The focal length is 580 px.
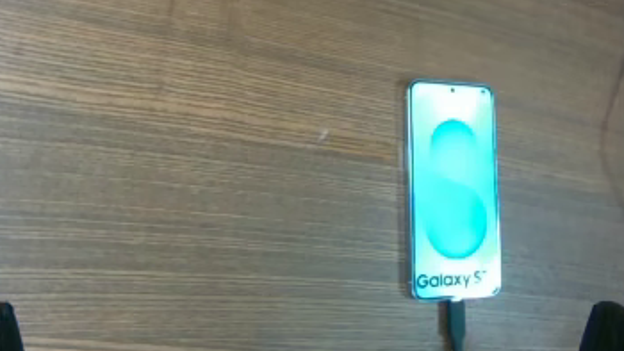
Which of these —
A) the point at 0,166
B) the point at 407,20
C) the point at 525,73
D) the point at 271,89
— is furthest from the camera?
the point at 525,73

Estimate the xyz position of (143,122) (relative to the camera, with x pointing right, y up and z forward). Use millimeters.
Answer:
(-96, 31, 326)

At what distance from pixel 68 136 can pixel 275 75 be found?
0.413 feet

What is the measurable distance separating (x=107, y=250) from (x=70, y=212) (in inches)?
1.11

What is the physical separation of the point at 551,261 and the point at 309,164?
20.6 cm

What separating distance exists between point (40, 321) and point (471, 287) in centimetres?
26.4

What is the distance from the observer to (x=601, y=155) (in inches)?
18.20

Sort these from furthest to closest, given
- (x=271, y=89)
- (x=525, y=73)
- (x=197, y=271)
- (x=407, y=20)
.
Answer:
(x=525, y=73)
(x=407, y=20)
(x=271, y=89)
(x=197, y=271)

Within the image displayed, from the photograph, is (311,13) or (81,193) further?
(311,13)

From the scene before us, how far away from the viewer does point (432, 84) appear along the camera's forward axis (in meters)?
0.391

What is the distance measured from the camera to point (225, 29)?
347 millimetres

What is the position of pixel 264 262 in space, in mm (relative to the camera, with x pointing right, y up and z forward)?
(-28, -51, 350)

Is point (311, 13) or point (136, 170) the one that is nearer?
point (136, 170)

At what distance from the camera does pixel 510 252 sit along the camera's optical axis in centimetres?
42.2

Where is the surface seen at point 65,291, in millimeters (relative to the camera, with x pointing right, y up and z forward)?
(-130, -60, 307)

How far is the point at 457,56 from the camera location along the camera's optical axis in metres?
0.412

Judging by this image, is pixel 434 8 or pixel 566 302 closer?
pixel 434 8

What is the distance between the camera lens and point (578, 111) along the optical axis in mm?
455

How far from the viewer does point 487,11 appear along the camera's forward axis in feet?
1.395

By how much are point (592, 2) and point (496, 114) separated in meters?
0.145

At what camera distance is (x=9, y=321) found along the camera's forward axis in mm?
95

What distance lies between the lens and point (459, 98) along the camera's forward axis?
39.9 cm

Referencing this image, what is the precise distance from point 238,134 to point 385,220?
0.371ft
